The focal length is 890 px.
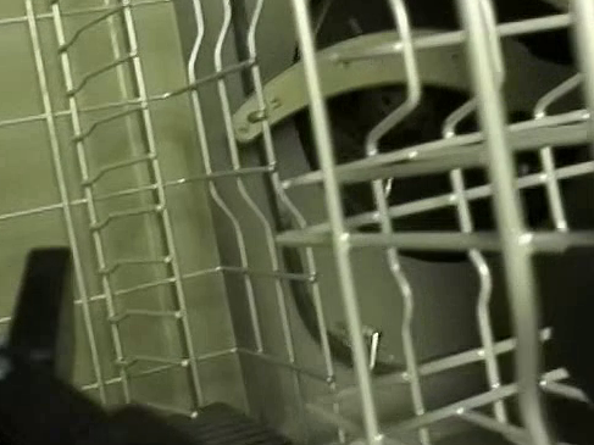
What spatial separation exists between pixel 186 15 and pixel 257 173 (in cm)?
12.9

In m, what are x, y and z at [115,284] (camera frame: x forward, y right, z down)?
(0.637, -0.132, 0.045)

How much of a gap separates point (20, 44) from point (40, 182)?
9.9 centimetres

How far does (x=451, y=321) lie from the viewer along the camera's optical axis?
28.57 inches

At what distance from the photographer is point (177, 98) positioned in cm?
65.3

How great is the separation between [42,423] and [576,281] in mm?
100

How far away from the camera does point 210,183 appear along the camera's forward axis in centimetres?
63.6

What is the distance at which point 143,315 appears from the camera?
0.643 m

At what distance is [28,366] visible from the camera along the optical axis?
11.3 centimetres

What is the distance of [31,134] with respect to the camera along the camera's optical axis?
614 millimetres

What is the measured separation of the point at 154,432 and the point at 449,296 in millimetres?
645

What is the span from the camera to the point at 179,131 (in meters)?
0.653

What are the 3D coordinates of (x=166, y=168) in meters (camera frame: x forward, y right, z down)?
(0.650, -0.096, -0.039)

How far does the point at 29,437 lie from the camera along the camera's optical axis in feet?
0.316

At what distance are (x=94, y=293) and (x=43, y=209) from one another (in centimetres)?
7.1

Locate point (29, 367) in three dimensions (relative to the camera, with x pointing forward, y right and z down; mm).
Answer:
(113, -35, 19)

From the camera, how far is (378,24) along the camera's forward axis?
74.0 centimetres
